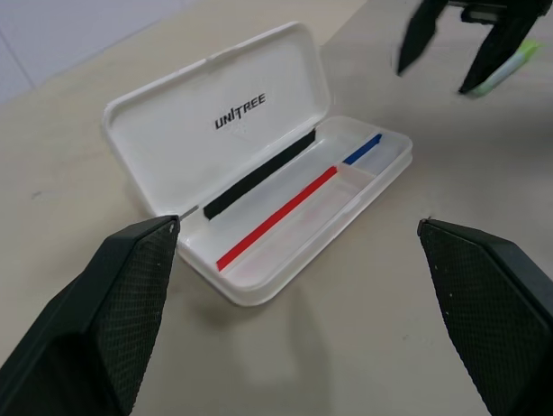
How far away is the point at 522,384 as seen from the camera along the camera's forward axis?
0.06 m

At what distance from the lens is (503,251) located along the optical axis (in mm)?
71

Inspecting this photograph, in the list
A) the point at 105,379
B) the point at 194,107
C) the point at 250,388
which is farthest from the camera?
the point at 194,107

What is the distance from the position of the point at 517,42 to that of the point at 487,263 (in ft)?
0.76

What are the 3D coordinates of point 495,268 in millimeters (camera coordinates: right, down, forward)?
(43, 12, 69)

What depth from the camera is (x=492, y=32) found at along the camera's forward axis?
0.771 ft

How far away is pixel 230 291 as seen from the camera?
0.21 m

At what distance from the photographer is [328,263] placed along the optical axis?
0.754 feet

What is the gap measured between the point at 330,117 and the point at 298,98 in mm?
44

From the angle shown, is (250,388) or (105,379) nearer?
(105,379)

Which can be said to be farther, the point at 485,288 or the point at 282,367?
the point at 282,367

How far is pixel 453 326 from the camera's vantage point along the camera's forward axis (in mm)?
85

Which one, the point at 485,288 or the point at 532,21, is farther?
the point at 532,21

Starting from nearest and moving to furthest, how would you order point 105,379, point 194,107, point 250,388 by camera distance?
point 105,379
point 250,388
point 194,107

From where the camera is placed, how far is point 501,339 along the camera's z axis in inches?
2.65

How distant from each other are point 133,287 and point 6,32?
602 millimetres

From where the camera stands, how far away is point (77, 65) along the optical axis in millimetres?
583

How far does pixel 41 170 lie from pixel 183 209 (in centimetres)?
21.6

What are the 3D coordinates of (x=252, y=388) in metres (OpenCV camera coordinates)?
(-0.012, 0.092, 0.181)

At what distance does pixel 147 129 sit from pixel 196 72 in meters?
0.05

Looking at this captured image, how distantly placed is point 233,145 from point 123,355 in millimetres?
223

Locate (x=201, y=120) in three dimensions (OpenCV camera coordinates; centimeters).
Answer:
(-5.3, -6.2, 25.0)

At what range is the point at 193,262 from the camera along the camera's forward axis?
23.6 cm
